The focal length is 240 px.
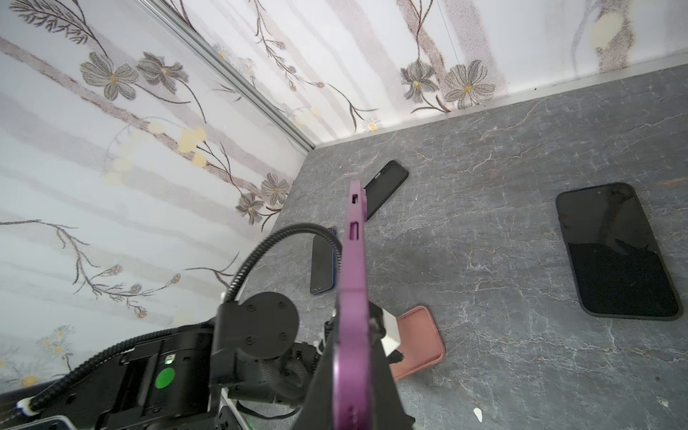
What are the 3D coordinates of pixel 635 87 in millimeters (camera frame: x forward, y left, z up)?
(346, -404, 159)

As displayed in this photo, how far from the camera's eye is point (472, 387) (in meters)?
0.307

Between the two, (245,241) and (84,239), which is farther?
(245,241)

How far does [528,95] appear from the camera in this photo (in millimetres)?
456

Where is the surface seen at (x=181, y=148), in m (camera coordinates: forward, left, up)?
(0.676, 0.480, 0.152)

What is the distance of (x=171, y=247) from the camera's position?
26.33 inches

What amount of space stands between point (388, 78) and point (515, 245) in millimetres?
436

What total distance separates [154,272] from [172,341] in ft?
1.723

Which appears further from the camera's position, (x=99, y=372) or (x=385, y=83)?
(x=385, y=83)

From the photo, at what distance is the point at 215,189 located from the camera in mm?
741

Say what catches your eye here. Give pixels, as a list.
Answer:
- purple-edged phone (351, 261)

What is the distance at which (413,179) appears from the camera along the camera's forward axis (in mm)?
527

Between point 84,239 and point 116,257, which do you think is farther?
point 116,257

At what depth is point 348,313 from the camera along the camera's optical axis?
6.8cm

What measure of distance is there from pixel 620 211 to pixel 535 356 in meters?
0.190

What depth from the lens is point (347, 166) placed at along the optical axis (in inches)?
28.08

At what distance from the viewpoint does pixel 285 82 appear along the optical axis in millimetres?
721

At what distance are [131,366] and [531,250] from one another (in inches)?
18.70
